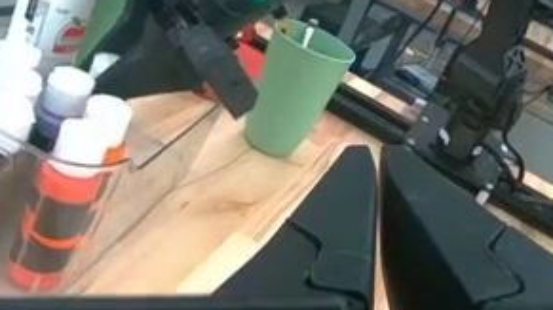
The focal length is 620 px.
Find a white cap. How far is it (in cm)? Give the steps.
Position in the image: (69, 84)
Endpoints: (57, 114), (76, 68)
Size in the image = √((76 - 57)² + (114 - 68)²) = 50 px
True size ≈ 3.1 cm
Depth = focal length × true size / size in the image = 620 × 3.1 / 50 = 38.4 cm
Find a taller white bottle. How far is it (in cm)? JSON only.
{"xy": [56, 0], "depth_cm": 41.8}
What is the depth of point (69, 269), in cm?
35.8
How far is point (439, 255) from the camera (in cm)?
7.2
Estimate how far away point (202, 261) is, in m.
0.437
